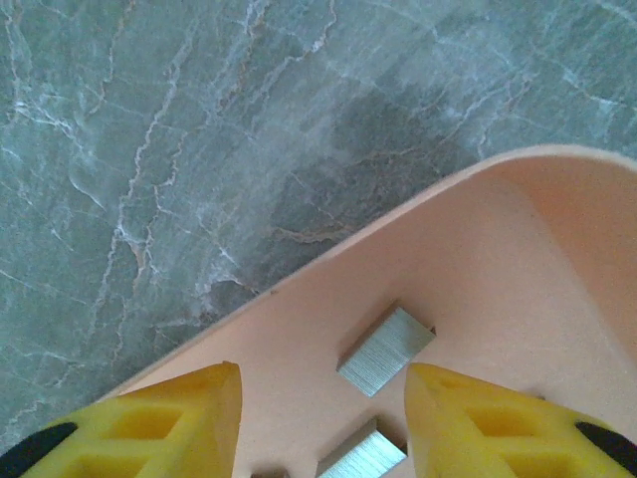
Q: How much distance lies between pixel (506, 147) and pixel (91, 143), point to point, in m? Leave out the unit.
A: 0.110
Q: What's the range from the camera to pixel (270, 52), in m? Leave out the unit.
A: 0.095
Q: Quick one: pixel (534, 410) or pixel (506, 147), which is farther out from the camera?
A: pixel (506, 147)
Q: I'd like the distance from the camera to pixel (91, 143). In m, please. Leave out the unit.
A: 0.109
Q: How far is pixel (379, 381) beyond pixel (154, 437) as seen from the camera, in m? Leave out the unit.
A: 0.040
Q: How far does pixel (359, 451) lie from the point of view of this shot, in m? Leave out the unit.
A: 0.114
